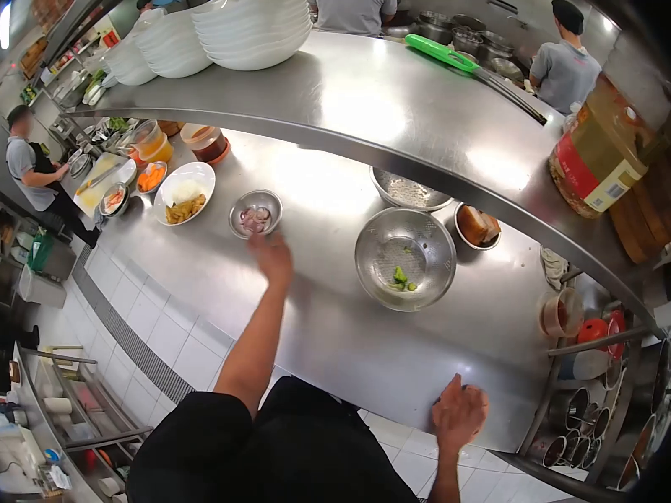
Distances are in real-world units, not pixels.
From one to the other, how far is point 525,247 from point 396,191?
0.502 meters

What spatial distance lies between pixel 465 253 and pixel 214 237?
0.752m

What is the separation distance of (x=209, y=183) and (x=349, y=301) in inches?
22.91

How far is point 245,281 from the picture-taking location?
0.669 meters

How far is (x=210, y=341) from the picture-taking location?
4.555 ft

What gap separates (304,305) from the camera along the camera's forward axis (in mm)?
672

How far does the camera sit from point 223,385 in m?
0.344

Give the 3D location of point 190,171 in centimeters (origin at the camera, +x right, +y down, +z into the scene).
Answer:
(-48.3, -27.4, 74.0)

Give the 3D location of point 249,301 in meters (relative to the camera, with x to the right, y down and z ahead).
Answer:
(-0.231, 0.137, 0.664)

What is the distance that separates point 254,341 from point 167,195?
0.657 metres

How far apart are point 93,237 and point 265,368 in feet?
8.592

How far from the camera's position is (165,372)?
133.4cm

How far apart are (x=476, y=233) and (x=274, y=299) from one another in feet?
1.810

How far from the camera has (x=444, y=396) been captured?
1.708 ft

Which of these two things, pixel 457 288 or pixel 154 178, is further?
pixel 154 178

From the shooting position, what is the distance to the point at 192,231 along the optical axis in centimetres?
73.5

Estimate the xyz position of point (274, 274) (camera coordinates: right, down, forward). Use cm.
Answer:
(-12.3, 4.7, 51.0)

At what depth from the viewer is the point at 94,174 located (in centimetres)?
86.4

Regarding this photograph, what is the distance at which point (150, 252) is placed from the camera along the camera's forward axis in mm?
773
